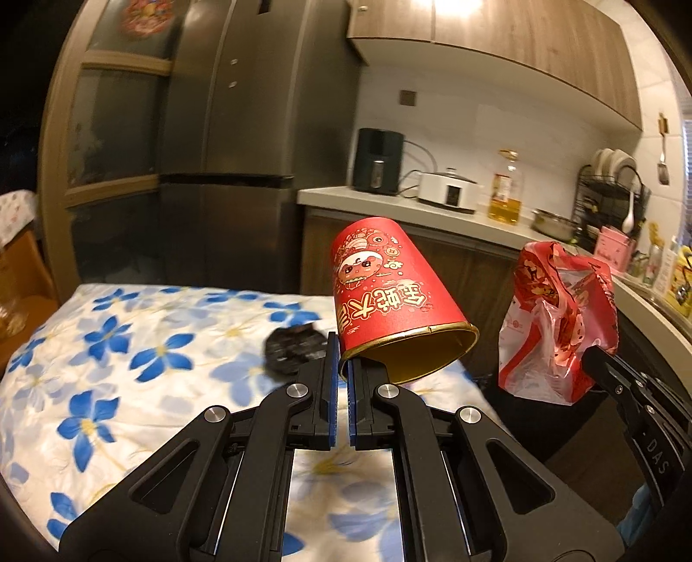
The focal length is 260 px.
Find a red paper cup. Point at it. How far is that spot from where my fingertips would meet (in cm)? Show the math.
Where the fingertips would meet: pixel (342, 344), depth ≈ 13.1 cm
Red paper cup: pixel (397, 317), depth ≈ 10.3 cm
Forward = object depth - fingertip depth = 10.3 - 13.1 = -2.8 cm
Right of the fingertips ≈ 2.2 cm
Down from the fingertips ≈ -1.8 cm
Total distance = √(forward² + right² + down²) = √((-2.8)² + 2.2² + (-1.8)²) = 4.0 cm
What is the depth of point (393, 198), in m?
1.046
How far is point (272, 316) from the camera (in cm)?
41.3
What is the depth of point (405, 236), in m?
0.151
